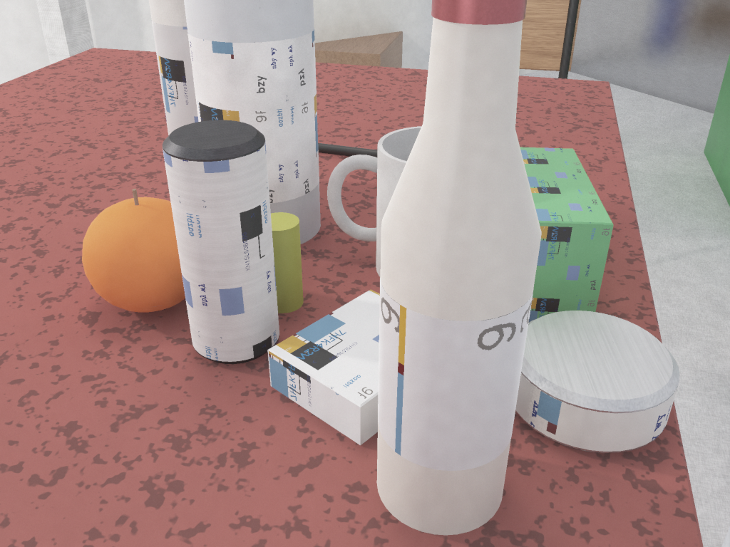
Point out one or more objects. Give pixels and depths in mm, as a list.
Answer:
- cylinder (287, 261): 440 mm

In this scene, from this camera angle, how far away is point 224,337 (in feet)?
1.30

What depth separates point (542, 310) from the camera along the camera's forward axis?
0.44 metres

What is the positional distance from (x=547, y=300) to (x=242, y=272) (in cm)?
19.1

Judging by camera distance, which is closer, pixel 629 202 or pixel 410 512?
pixel 410 512

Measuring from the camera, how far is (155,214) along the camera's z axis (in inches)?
16.85

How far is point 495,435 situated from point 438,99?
13.9 centimetres

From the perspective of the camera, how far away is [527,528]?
12.23 inches

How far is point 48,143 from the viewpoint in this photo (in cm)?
73.1

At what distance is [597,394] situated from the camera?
13.24 inches

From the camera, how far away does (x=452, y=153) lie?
23.1cm

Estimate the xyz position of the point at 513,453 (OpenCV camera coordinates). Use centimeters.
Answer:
(7.5, 9.1, 35.0)

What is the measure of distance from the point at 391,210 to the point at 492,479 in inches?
5.08

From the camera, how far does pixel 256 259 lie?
1.249 feet

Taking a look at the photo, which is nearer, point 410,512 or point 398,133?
point 410,512

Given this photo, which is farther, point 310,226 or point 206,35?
point 310,226

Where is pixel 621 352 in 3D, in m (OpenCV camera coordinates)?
(0.135, 0.041, 0.365)

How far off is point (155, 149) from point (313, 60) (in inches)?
11.41
